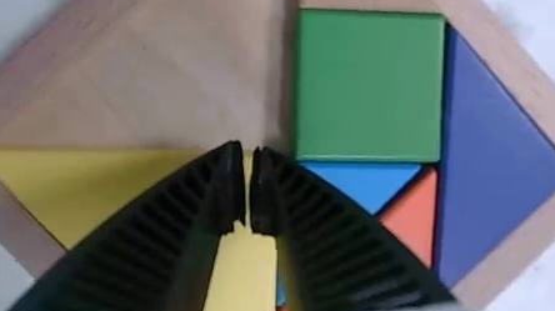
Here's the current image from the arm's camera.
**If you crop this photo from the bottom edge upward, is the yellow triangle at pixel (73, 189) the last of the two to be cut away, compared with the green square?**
no

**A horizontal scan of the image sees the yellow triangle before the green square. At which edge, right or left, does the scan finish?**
right

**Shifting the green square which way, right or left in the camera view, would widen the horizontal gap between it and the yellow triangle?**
right

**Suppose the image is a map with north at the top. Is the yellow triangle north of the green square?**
no

